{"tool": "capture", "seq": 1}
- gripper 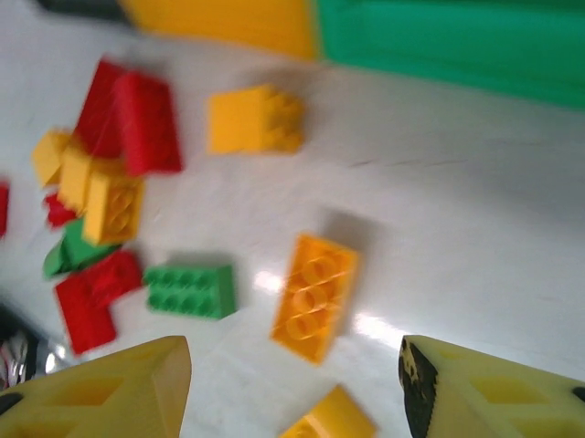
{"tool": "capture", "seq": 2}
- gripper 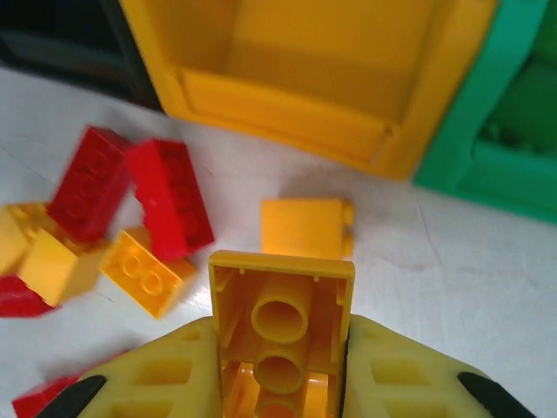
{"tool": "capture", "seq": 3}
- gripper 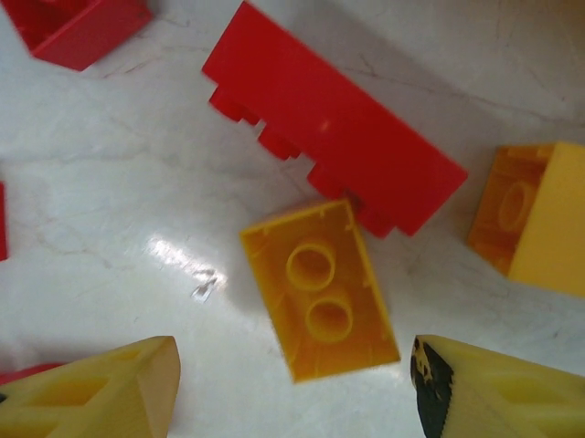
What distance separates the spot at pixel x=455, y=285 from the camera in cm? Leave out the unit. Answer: 11.4
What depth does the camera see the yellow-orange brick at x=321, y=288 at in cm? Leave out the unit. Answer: 9.9
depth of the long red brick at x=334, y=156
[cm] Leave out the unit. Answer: 8.3
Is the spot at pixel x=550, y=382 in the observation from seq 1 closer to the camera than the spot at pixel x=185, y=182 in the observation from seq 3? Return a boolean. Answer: true
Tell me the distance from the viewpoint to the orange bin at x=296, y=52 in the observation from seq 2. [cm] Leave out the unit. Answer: 17.8
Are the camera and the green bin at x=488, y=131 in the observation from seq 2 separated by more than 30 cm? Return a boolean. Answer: false
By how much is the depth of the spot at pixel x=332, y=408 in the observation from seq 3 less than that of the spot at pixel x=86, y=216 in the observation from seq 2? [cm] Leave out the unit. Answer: 7.6
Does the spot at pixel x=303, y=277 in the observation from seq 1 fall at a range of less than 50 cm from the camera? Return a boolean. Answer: true
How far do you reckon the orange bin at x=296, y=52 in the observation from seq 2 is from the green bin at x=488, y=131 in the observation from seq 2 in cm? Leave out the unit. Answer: 10.0
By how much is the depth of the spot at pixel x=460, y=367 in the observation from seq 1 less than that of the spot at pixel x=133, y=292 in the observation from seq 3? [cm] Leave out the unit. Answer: 6.3
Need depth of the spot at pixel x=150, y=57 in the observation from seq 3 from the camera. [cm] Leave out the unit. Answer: 11.7
